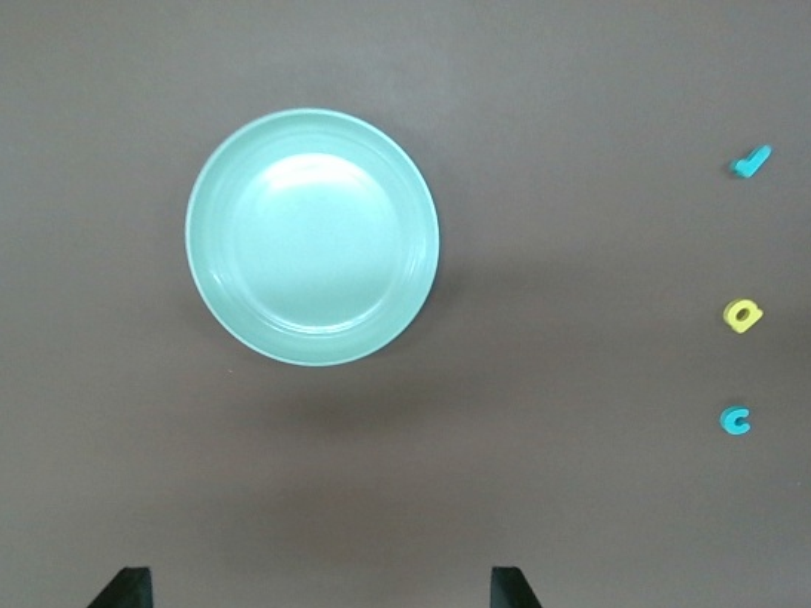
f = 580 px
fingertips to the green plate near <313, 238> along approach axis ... 31.3 centimeters
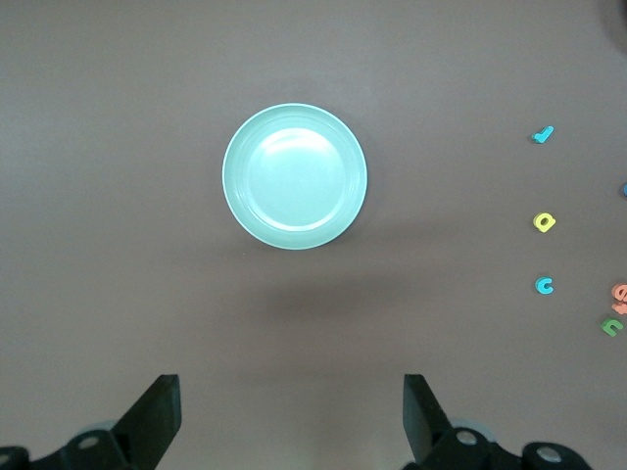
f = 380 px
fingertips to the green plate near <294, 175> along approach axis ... 38.3 centimeters
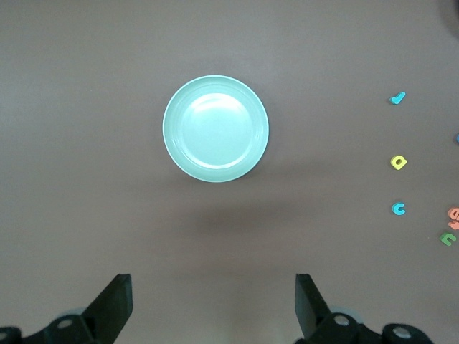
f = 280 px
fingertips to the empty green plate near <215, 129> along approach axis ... 38.2 centimeters
